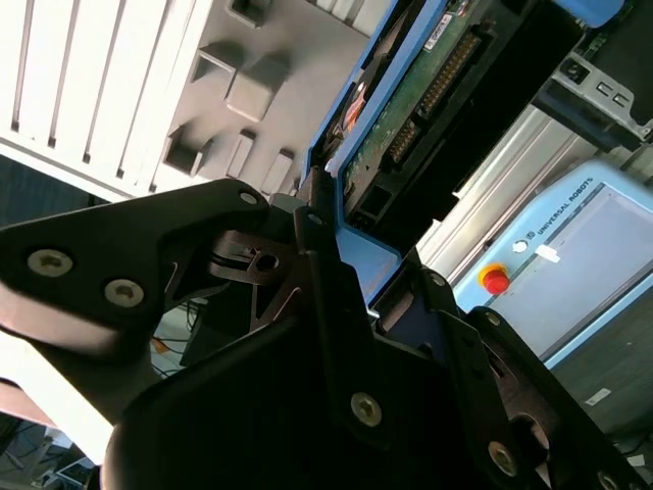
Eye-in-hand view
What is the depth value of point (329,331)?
about 8.0 cm
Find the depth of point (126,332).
about 6.5 cm
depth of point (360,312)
about 8.9 cm
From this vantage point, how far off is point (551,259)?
about 48.9 cm
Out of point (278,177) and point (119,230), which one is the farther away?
point (278,177)
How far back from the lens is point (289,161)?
about 44.6 cm
